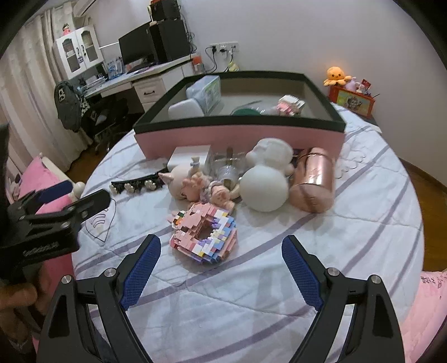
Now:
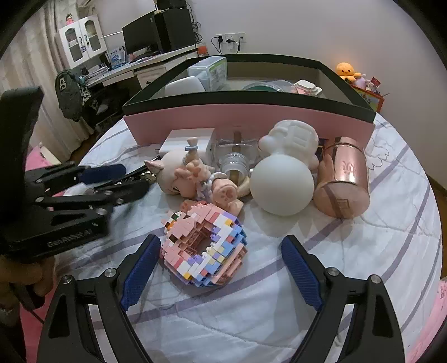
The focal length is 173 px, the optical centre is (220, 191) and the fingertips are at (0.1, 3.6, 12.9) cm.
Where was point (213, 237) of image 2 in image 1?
[215, 225]
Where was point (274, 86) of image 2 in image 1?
[258, 108]
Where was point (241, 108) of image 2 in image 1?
[231, 129]
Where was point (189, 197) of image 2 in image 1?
[194, 201]
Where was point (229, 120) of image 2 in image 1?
[222, 138]
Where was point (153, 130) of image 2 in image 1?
[159, 147]
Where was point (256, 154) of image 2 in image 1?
[245, 165]
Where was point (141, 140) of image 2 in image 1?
[149, 154]
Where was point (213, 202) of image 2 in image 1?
[212, 203]
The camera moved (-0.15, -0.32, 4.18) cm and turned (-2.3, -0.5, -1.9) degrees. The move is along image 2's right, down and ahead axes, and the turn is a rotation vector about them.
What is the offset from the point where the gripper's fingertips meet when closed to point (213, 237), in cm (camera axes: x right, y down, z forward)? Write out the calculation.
Same point in image 1: (215, 225)
Lens distortion: small
Without the rotation = (215, 225) rotated by (2.3, 0.5, 1.9) degrees = (216, 218)
Shift in y = 218 − 237 = -19 px
Pixels from centre = 218 − 191 = 27 px
Depth = (focal length × move down − pixels from centre × move ahead) / shift = (173 × (-0.32) − 27 × 4.18) / (-19) = (-55.36 − 112.86) / (-19) = -168.22 / (-19) = 8.9 cm
Right of the camera = (x − centre x) × depth / focal length = (213 − 220) × 8.9 / 173 = -0.4 cm
Down from the camera = (y − centre y) × depth / focal length = (237 − 191) × 8.9 / 173 = 2.4 cm
From the fingertips = (right, down, depth) − fingertips = (-0.4, 2.4, 8.9) − (0.1, 3.6, 12.9) = (-0.5, -1.2, -4.0) cm
If I closed now, would that point be between the fingertips? no
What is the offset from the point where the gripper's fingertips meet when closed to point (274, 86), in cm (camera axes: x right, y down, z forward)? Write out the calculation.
Same point in image 1: (258, 108)
Lens distortion: too large to triangulate
Depth ≈ 13.8 cm
Right of the camera ≈ 5.2 cm
Down from the camera ≈ -10.1 cm
From the fingertips = (right, down, depth) − fingertips = (5.2, -10.1, 13.8) − (0.1, 3.6, 12.9) = (5.1, -13.7, 0.9) cm
If I closed now, would that point be between the fingertips? no
